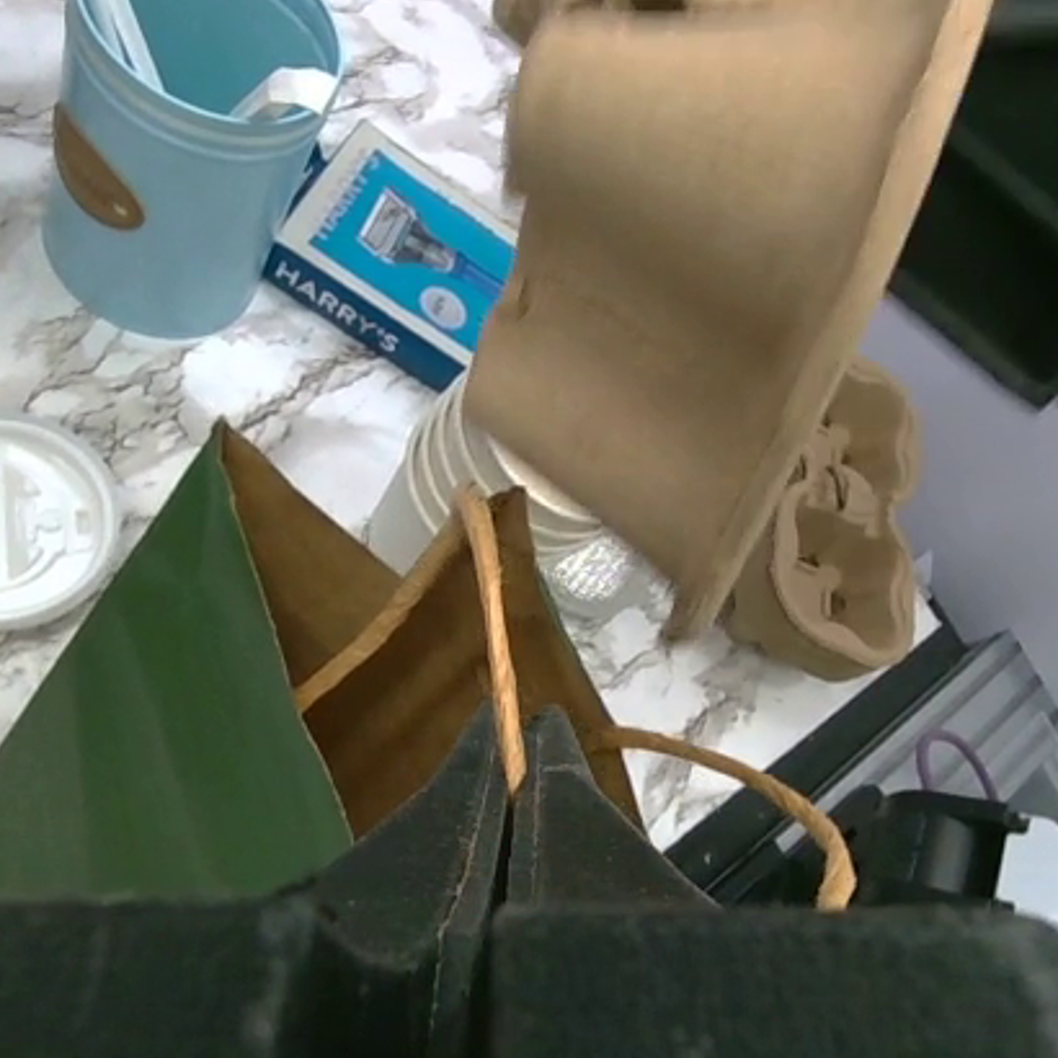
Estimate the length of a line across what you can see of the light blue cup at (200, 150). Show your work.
Physical size ~ 10.1 cm
Edges: (58, 136), (305, 161)
Size in the image = sqrt((305 - 58)**2 + (161 - 136)**2) = 248 px
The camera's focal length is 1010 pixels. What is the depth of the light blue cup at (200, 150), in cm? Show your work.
Depth = focal length * physical size / size in the image = 1010 * 10.1 / 248 = 41.1 cm
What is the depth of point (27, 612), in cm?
41.8
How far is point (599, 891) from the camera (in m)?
0.081
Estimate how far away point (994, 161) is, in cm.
15.6
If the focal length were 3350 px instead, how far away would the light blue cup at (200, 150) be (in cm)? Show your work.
Depth = focal length * physical size / size in the image = 3350 * 10.1 / 248 = 136.4 cm
